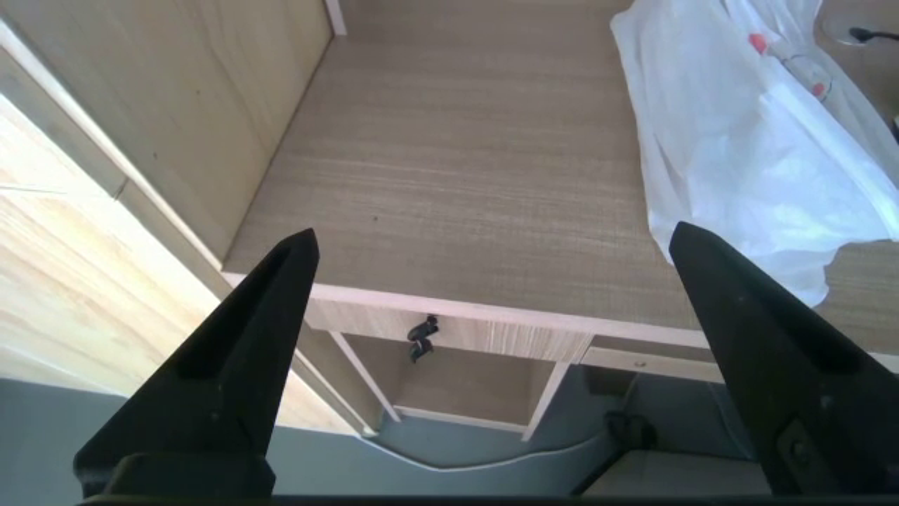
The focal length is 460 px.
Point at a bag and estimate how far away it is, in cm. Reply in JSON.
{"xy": [745, 155], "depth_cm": 27.3}
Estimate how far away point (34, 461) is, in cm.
100.4
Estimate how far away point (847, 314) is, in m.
0.336
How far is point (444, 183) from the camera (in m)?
0.411
